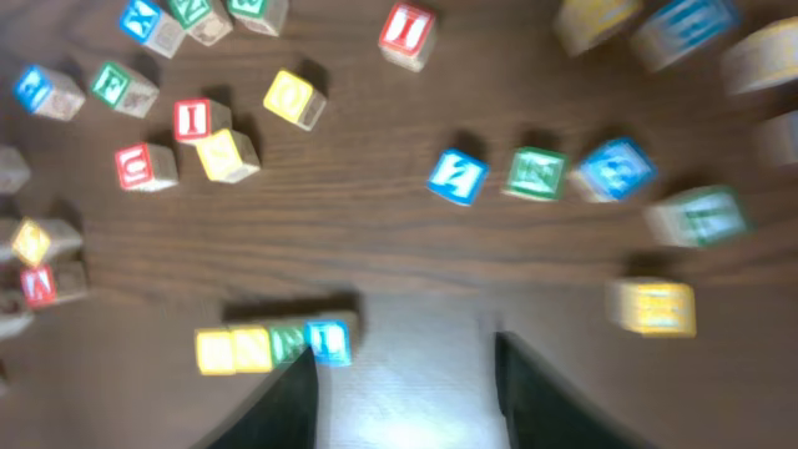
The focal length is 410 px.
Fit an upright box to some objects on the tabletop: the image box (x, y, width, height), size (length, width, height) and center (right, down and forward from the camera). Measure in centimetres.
yellow letter block: [615, 279, 81, 58]; [6.0, 3.5, 3.3]; [17.3, 5.4, 26.4] cm
yellow letter block: [263, 70, 64, 61]; [3.3, 3.1, 3.1]; [-7.7, -9.2, 30.6] cm
yellow letter block: [197, 130, 64, 53]; [3.4, 3.3, 3.1]; [-13.1, -5.2, 31.7] cm
red letter block: [175, 99, 57, 46]; [3.2, 3.2, 3.1]; [-15.3, -7.9, 32.0] cm
red letter block: [116, 143, 61, 49]; [3.3, 3.2, 3.1]; [-20.5, -4.5, 33.0] cm

